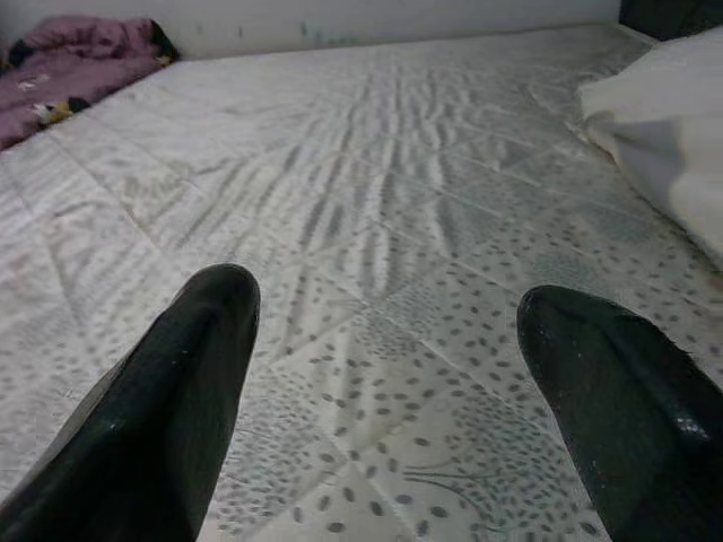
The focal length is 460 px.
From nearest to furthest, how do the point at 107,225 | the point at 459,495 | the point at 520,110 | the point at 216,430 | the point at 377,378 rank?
1. the point at 216,430
2. the point at 459,495
3. the point at 377,378
4. the point at 107,225
5. the point at 520,110

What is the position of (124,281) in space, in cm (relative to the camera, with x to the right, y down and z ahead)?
(-23.3, 1.2, 45.0)

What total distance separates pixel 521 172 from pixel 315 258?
0.290 meters

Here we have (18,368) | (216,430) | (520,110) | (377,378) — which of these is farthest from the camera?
(520,110)

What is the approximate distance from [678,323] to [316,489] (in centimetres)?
28.7

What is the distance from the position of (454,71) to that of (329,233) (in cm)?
66.5

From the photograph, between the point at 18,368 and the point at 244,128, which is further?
the point at 244,128

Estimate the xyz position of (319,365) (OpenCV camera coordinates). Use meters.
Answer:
(-0.032, 0.070, 0.334)

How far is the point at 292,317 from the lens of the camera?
1.248ft

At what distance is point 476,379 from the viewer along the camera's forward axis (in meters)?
0.312

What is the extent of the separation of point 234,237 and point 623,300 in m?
0.376

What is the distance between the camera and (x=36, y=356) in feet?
1.234

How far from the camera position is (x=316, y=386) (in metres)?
0.319

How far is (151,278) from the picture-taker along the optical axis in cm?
45.0

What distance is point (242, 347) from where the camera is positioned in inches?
3.64

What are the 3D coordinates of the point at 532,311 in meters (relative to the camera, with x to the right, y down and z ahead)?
(0.036, 0.009, 0.097)

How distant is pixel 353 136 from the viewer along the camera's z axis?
0.717 metres

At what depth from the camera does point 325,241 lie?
47.2 cm

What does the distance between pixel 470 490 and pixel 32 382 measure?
33.1 centimetres

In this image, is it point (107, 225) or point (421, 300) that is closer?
point (421, 300)

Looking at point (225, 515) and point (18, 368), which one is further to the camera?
point (18, 368)

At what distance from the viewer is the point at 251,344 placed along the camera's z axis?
0.101 m

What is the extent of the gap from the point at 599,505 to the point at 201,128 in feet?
2.853
